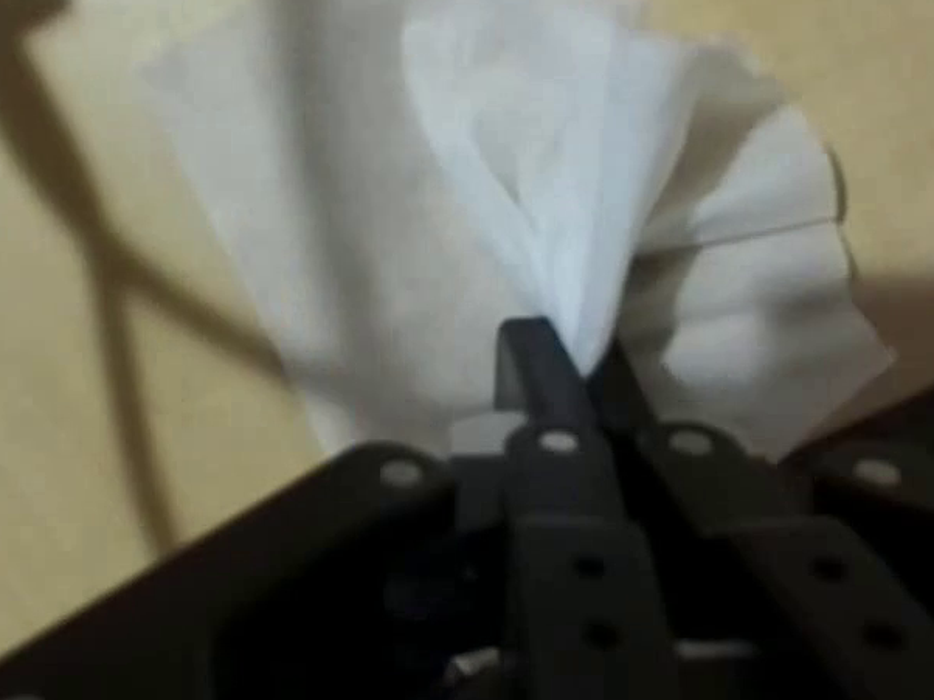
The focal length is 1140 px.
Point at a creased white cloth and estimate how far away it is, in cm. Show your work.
Position in the image: (475, 155)
Edges: (276, 343), (779, 89)
Apparent size = sqrt((779 - 276)^2 + (343 - 89)^2) = 563 px
True size: about 8.2 cm
Distance from the camera = focal length * true size / apparent size = 1140 * 8.2 / 563 = 16.6 cm
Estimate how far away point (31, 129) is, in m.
0.178
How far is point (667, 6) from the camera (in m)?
0.159
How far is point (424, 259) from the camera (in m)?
0.170
